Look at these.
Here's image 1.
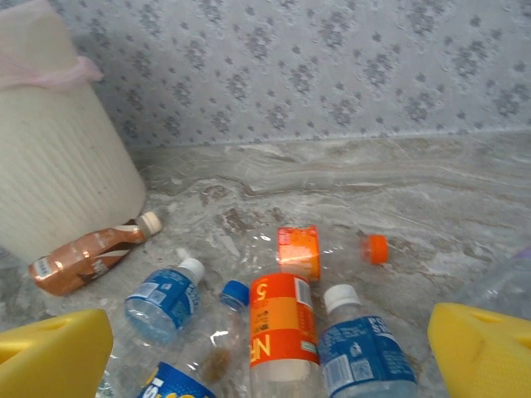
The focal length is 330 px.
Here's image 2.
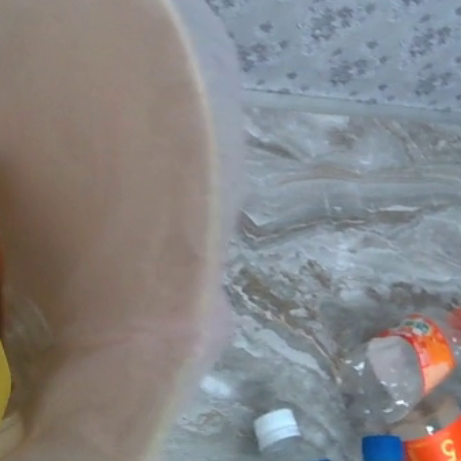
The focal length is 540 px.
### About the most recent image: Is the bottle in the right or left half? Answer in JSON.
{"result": "right"}

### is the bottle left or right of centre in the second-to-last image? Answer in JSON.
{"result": "left"}

